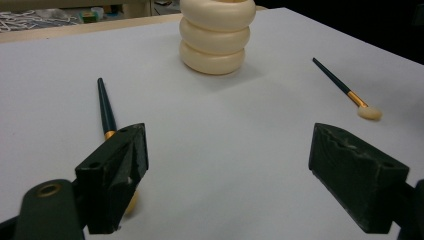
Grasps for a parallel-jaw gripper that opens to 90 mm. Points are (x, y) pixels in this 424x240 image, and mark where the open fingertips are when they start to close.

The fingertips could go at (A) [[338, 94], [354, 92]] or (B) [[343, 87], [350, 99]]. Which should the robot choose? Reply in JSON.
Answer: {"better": "A", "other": "too_narrow"}

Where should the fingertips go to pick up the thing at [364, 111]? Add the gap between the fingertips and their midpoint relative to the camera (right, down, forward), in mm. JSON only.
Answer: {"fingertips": [[340, 100], [362, 97]], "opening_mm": 45, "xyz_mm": [211, -32, 325]}

